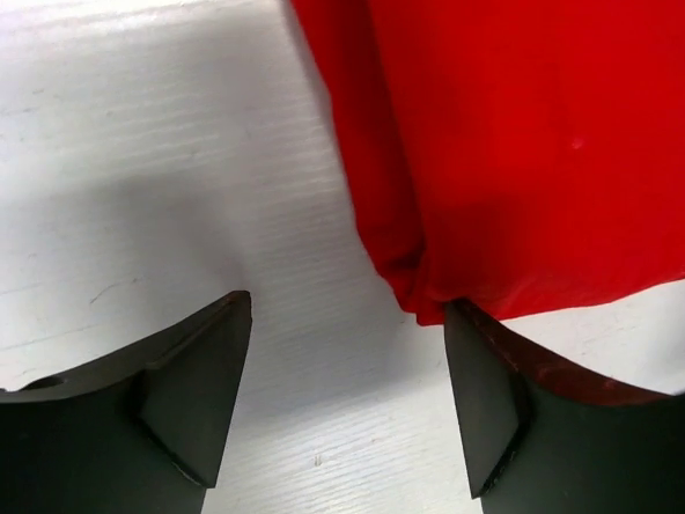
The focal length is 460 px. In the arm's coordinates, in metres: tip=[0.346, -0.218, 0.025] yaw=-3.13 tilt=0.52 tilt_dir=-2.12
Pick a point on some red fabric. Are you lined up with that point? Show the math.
Red fabric: pixel (538, 120)
Going straight down, the gripper lands at: (335, 283)
Offset right in the image ≈ 0.048 m
Offset up in the image ≈ 0.059 m
Image right, in the arm's axes = (cos(yaw), sin(yaw)) = (cos(-3.13), sin(-3.13)) = (-1.000, -0.012)
Image up, in the arm's axes = (-sin(yaw), cos(yaw)) = (0.012, -1.000)
Move = offset right × image right + offset up × image up = 0.048 × (-1.000, -0.012) + 0.059 × (0.012, -1.000) = (-0.047, -0.060) m
Target = tip + move = (0.346, -0.218) + (-0.047, -0.060) = (0.299, -0.278) m
Length of the move = √((-0.047)² + (-0.060)²) = 0.076 m
Lined up (within 0.02 m)? 0.076 ≥ 0.02, so no
